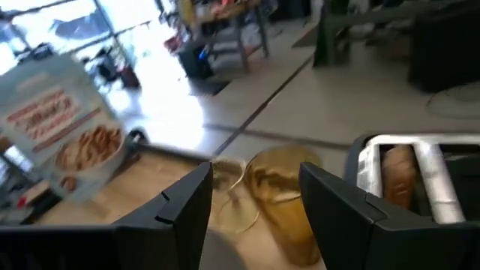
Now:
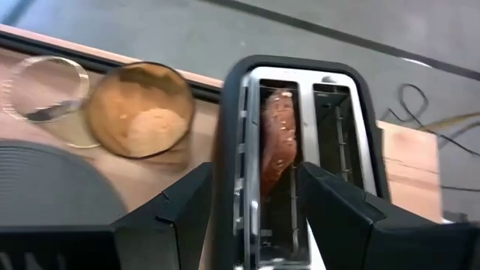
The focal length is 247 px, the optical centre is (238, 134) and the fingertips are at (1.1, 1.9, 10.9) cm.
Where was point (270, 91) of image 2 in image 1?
[389, 150]
